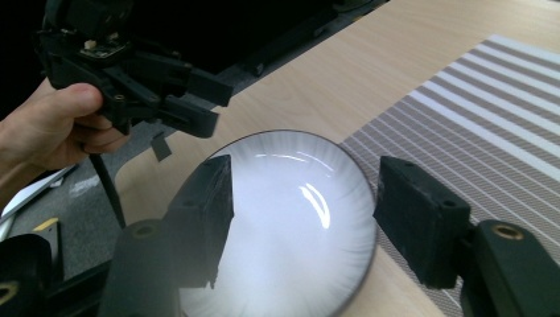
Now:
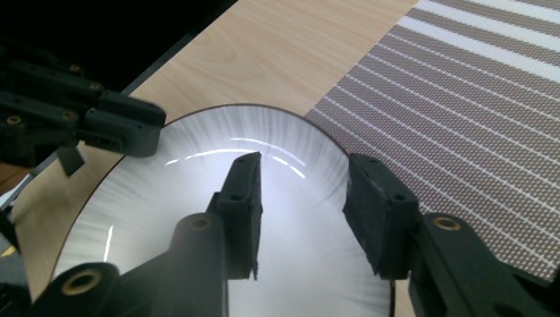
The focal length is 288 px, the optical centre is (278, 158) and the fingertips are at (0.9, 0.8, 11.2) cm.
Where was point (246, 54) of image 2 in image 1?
[298, 97]
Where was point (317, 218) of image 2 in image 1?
[331, 221]
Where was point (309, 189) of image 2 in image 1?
[333, 189]
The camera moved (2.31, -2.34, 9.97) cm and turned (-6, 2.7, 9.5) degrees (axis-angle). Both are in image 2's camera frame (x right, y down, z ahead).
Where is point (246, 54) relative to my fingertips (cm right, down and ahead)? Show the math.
Same point in image 1: (298, 97)
Lens distortion: small
With the camera's turn undone = (298, 97) rotated by (6, -2.7, -9.5) degrees = (272, 63)
Disparity in x = 272 − 246 = 26 px
Pixels from centre = 272 − 278 = -6 px
Depth = (focal length × move right − pixels from centre × move ahead) / disparity = (288 × 2.31 − (-6) × 9.97) / 26 = (665.28 − (-59.82)) / 26 = 725.1 / 26 = 27.9 cm
Right of the camera = (x − centre x) × depth / focal length = (246 − 278) × 27.9 / 288 = -3.1 cm
Down from the camera = (y − centre y) × depth / focal length = (54 − 158) × 27.9 / 288 = -10.1 cm
From the fingertips = (right, down, depth) − fingertips = (-3.1, -10.1, 27.9) − (0.9, 0.8, 11.2) = (-4.0, -10.9, 16.7) cm
Would the fingertips close on that exact spot? no
